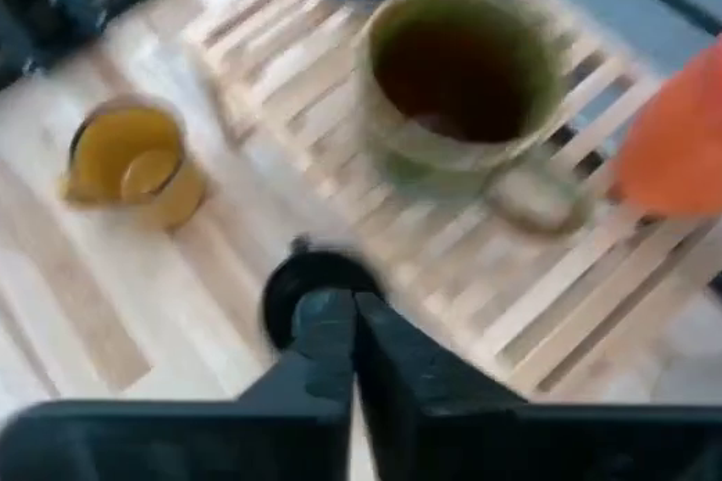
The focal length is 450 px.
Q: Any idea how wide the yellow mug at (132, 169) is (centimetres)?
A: 12.7
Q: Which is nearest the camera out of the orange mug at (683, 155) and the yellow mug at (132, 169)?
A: orange mug
